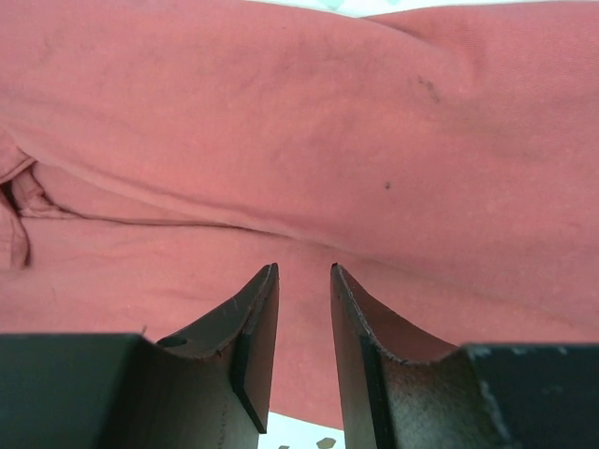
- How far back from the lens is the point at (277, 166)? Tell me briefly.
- The point at (277, 166) sits 7.8 in from the camera.
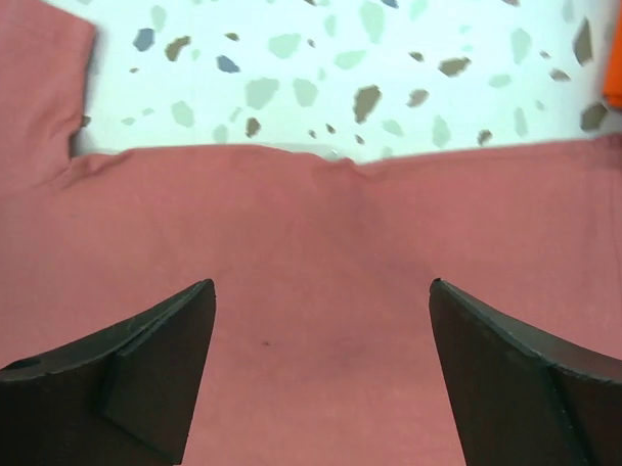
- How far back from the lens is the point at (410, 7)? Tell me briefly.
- The point at (410, 7) sits 9.7 in from the camera.
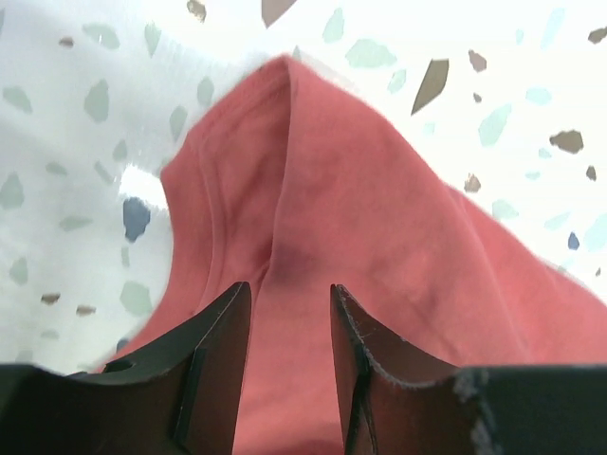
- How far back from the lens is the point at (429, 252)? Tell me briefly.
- The point at (429, 252) sits 6.8 in from the camera.
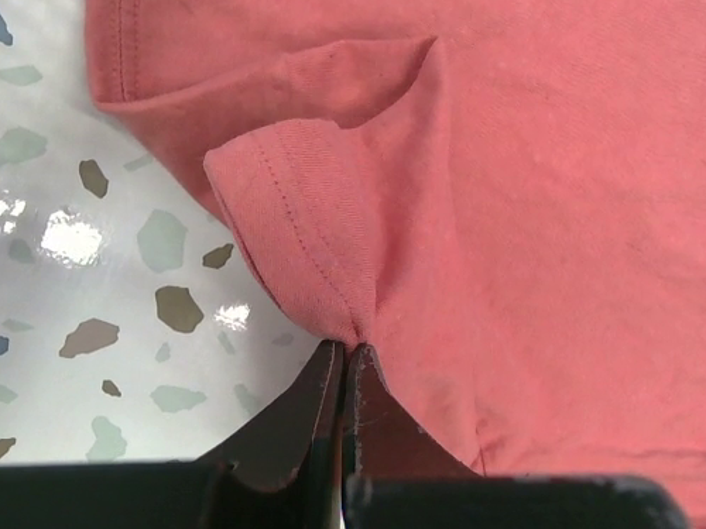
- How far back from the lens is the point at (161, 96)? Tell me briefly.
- The point at (161, 96) sits 7.7 in from the camera.
